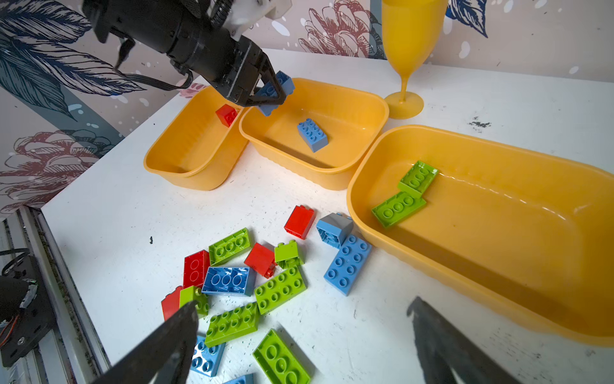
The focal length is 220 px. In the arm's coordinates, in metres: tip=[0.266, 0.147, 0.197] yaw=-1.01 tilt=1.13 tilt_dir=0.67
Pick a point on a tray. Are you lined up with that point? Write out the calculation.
Tray: pixel (508, 234)
Spot straight below the gripper: (343, 341)
Gap right in the picture ≈ 0.204 m
Gap up in the picture ≈ 0.092 m
Picture right, in the arm's axes = (cos(yaw), sin(yaw)) = (cos(-1.01), sin(-1.01)) = (0.532, -0.847)
Picture up, in the arm's axes = (-sin(yaw), cos(yaw)) = (0.847, 0.532)
Move = gap right * picture right + gap up * picture up = 0.204 * (0.532, -0.847) + 0.092 * (0.847, 0.532) = (0.186, -0.124) m
Goal = tip + move = (0.266, 0.147) + (0.186, -0.124) = (0.452, 0.023) m
Distance to move = sqrt(0.186^2 + (-0.124)^2) = 0.224 m
Lined up (within 0.02 m)? 0.224 >= 0.02, so no
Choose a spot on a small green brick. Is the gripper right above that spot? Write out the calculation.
Small green brick: pixel (235, 323)
Spot straight below the gripper: (343, 341)
Gap right in the picture ≈ -0.126 m
Gap up in the picture ≈ 0.019 m
Picture right, in the arm's axes = (cos(yaw), sin(yaw)) = (cos(-1.01), sin(-1.01)) = (0.532, -0.847)
Picture up, in the arm's axes = (-sin(yaw), cos(yaw)) = (0.847, 0.532)
Move = gap right * picture right + gap up * picture up = -0.126 * (0.532, -0.847) + 0.019 * (0.847, 0.532) = (-0.051, 0.117) m
Goal = tip + move = (0.266, 0.147) + (-0.051, 0.117) = (0.215, 0.264) m
Distance to move = sqrt((-0.051)^2 + 0.117^2) = 0.128 m
Lined up (within 0.02 m)? 0.128 >= 0.02, so no
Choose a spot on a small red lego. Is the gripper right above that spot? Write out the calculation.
Small red lego: pixel (261, 258)
Spot straight below the gripper: (343, 341)
Gap right in the picture ≈ -0.102 m
Gap up in the picture ≈ 0.093 m
Picture right, in the arm's axes = (cos(yaw), sin(yaw)) = (cos(-1.01), sin(-1.01)) = (0.532, -0.847)
Picture up, in the arm's axes = (-sin(yaw), cos(yaw)) = (0.847, 0.532)
Move = gap right * picture right + gap up * picture up = -0.102 * (0.532, -0.847) + 0.093 * (0.847, 0.532) = (0.025, 0.136) m
Goal = tip + move = (0.266, 0.147) + (0.025, 0.136) = (0.291, 0.283) m
Distance to move = sqrt(0.025^2 + 0.136^2) = 0.138 m
Lined up (within 0.02 m)? 0.138 >= 0.02, so no
